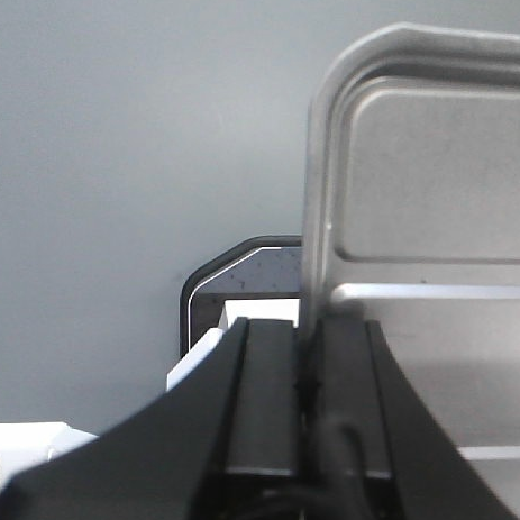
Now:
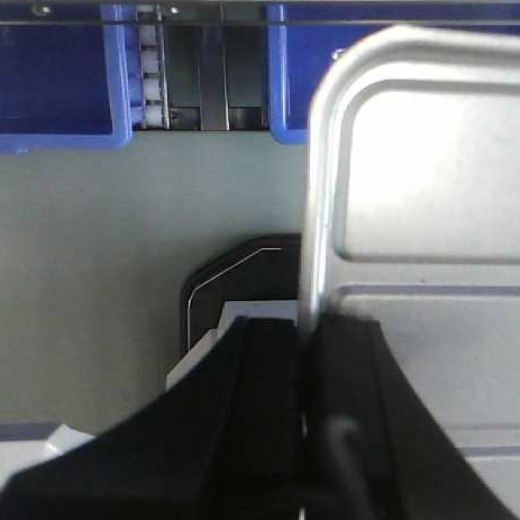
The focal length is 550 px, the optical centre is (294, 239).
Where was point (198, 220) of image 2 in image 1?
[199, 218]
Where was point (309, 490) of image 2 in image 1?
on the gripper
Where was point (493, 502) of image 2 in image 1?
on the gripper
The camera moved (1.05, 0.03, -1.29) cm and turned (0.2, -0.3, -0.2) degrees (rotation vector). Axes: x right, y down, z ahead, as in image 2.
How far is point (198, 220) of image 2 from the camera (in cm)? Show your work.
Same point in image 1: (199, 218)
Lens distortion: small
Without the rotation = (199, 218) rotated by (-0.2, 0.3, 0.2) degrees = (202, 220)
Parallax in x = 202 - 198 = 4 px, too small to triangulate
Estimated depth: about 101.2 cm
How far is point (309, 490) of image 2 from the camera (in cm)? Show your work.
Same point in image 1: it moves with the camera, so can't triangulate
Estimated depth: about 8.1 cm
